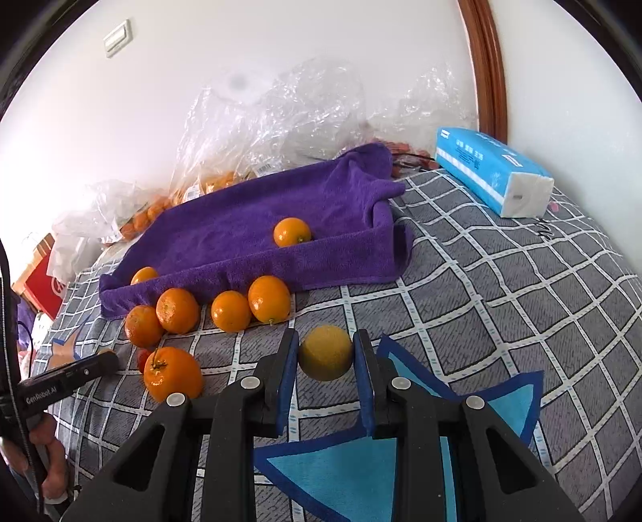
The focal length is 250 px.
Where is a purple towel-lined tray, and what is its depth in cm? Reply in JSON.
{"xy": [353, 257], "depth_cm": 17.7}
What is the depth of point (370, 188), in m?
0.222
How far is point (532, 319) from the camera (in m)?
0.122
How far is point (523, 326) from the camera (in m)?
0.120
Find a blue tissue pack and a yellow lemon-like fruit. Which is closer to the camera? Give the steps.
Blue tissue pack: pixel (494, 177), depth ≈ 19.5 cm
Yellow lemon-like fruit: pixel (326, 352), depth ≈ 10.1 cm
Compare the depths: 10.1 < 19.5
Closer: yellow lemon-like fruit
